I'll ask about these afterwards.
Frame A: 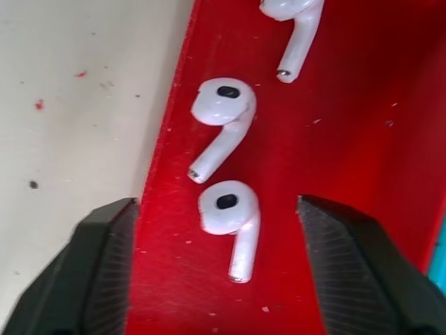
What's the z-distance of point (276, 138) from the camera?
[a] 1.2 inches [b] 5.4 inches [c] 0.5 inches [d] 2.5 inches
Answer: b
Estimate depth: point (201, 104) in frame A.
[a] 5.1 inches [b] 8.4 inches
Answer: a
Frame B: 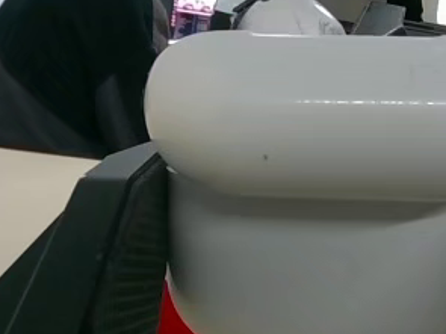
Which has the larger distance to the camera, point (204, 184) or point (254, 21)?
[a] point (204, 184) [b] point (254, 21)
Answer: b
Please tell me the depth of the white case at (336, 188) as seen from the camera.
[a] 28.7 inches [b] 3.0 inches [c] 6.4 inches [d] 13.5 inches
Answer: b
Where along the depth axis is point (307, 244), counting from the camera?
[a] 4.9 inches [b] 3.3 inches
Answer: b
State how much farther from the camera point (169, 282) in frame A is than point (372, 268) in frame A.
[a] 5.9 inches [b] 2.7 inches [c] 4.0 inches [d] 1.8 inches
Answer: b
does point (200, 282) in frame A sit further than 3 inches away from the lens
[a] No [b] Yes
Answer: b
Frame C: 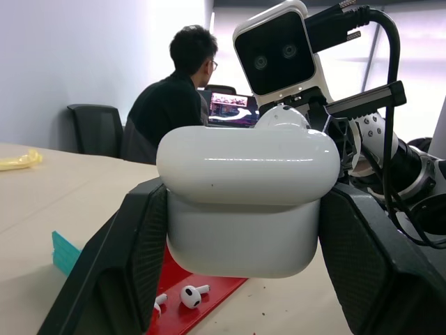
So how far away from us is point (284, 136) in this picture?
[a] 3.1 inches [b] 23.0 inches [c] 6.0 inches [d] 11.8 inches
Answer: a
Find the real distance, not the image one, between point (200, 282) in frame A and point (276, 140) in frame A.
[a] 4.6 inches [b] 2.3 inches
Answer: b
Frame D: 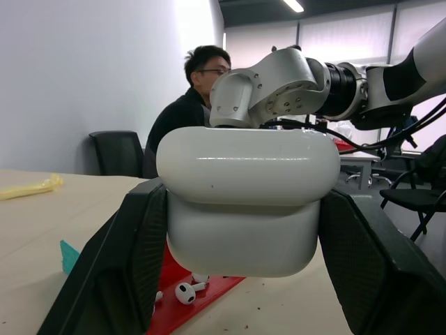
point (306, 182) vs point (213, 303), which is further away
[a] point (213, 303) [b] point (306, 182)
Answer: a
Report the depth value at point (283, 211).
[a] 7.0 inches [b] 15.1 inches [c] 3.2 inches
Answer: c
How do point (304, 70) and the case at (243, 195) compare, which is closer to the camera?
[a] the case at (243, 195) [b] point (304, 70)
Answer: a
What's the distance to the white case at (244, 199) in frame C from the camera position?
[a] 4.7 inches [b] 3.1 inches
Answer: b
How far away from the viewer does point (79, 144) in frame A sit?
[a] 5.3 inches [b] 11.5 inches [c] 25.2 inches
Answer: a
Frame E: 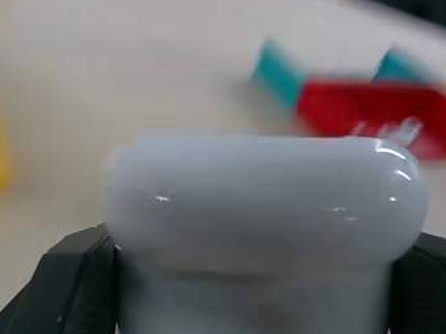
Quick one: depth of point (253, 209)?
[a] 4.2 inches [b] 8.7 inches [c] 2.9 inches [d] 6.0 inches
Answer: c
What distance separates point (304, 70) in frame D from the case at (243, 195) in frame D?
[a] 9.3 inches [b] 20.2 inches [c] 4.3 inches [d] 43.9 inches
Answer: a
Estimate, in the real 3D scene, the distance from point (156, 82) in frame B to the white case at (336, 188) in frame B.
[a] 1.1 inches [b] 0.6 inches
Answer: a
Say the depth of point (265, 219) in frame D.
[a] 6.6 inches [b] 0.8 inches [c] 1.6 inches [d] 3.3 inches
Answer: d
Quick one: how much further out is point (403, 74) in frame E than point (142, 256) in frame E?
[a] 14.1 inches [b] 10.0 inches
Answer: a
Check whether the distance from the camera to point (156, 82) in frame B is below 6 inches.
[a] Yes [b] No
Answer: a
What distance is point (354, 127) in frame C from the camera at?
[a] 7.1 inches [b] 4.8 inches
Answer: a
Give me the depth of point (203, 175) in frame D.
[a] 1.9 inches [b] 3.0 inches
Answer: b
